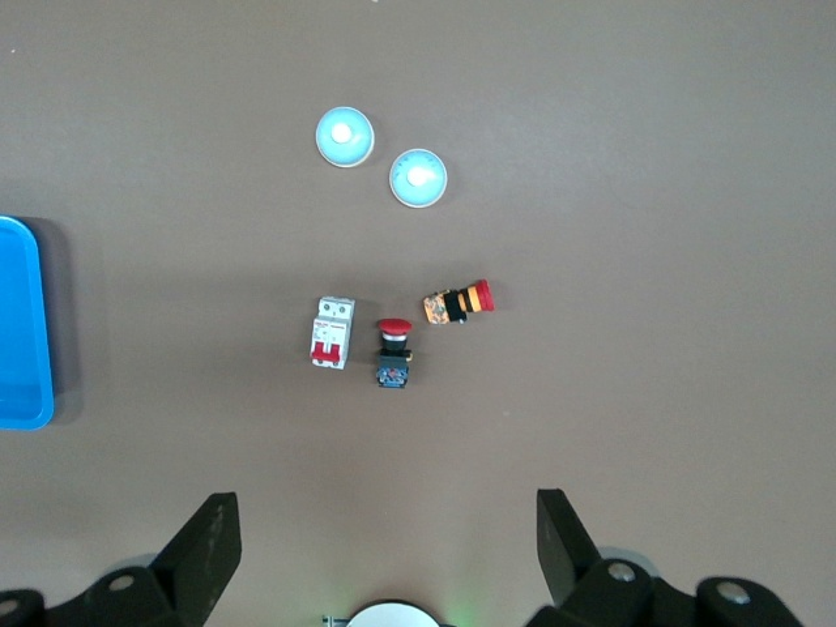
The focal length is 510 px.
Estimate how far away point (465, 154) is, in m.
0.567
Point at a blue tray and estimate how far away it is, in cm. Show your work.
Position in the image: (28, 404)
Edges: (26, 227), (26, 429)
Apparent size = 429 - 227 = 202 px
Actual size ≈ 24.8 cm
Distance from the camera = focal length × actual size / apparent size = 510 × 24.8 / 202 = 62.6 cm
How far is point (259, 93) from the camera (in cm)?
56.0
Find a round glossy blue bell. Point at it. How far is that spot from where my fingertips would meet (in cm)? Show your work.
Where the fingertips would meet: pixel (387, 499), depth ≈ 16.4 cm
Round glossy blue bell: pixel (344, 129), depth ≈ 52.7 cm
Ahead = object depth - fingertip depth = 52.7 - 16.4 = 36.3 cm
Right of the fingertips ≈ -7.0 cm
Down from the fingertips ≈ -25.4 cm
Total distance = √(ahead² + right² + down²) = √(36.3² + (-7.0)² + (-25.4)²) = 44.9 cm
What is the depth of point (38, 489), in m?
0.672
